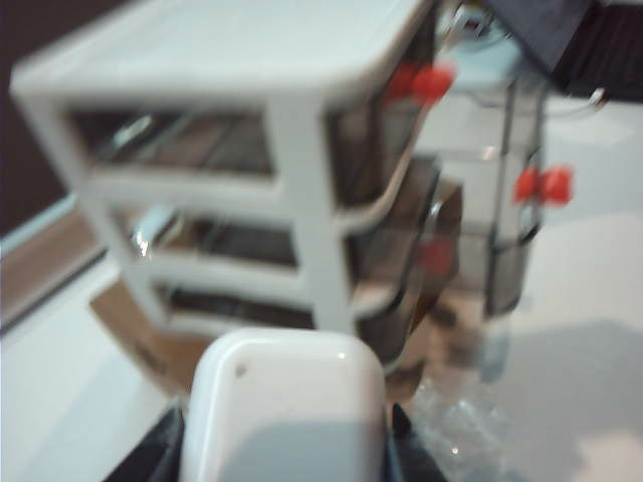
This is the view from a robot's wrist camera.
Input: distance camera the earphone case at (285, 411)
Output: roughly 8.8 cm
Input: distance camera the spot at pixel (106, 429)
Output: roughly 35.8 cm
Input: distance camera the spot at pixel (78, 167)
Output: roughly 21.9 cm
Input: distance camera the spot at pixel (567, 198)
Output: roughly 20.7 cm
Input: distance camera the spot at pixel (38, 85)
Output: roughly 20.0 cm
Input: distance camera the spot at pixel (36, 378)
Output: roughly 40.9 cm
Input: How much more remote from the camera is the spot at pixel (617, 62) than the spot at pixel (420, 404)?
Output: roughly 28.6 cm
